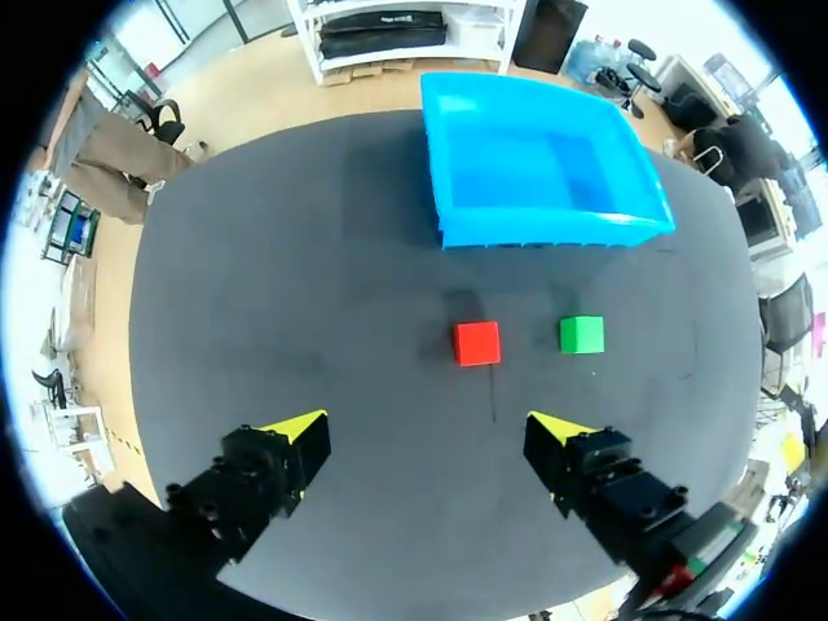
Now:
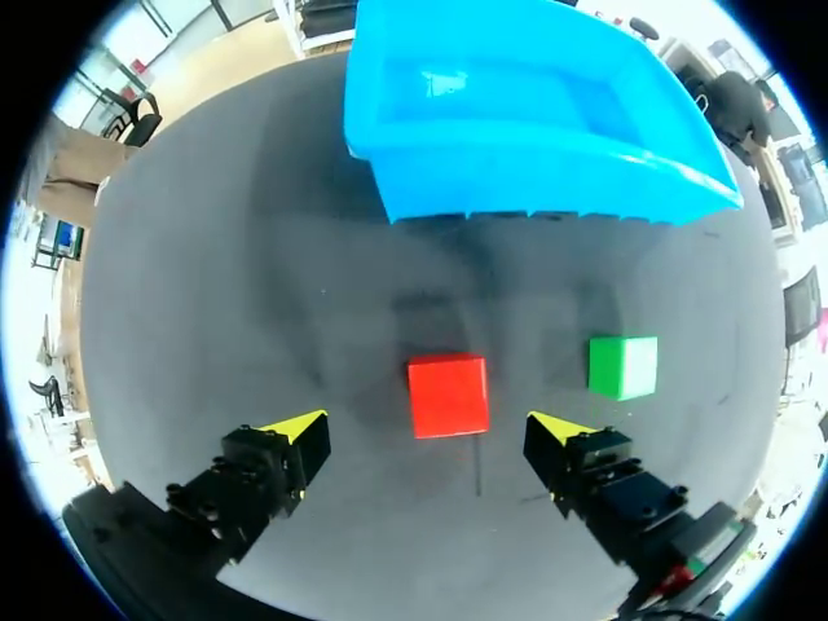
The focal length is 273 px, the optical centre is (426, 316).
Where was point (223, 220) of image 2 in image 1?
[320, 236]
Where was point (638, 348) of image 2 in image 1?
[587, 322]
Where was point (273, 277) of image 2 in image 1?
[365, 277]
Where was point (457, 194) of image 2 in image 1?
[481, 235]
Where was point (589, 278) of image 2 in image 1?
[558, 283]
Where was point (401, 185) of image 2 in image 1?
[455, 231]
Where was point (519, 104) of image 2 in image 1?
[519, 168]
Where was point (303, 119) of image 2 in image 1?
[375, 170]
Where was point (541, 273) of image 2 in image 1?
[528, 280]
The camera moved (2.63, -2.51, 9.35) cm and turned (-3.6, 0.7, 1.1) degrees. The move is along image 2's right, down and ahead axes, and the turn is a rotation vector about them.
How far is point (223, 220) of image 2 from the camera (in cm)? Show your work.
Same point in image 1: (320, 236)
Lens distortion: too large to triangulate
Depth by eye ≈ 12.8 cm
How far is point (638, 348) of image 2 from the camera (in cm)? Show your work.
Same point in image 1: (587, 322)
Lens distortion: too large to triangulate
Depth by eye ≈ 10.0 cm
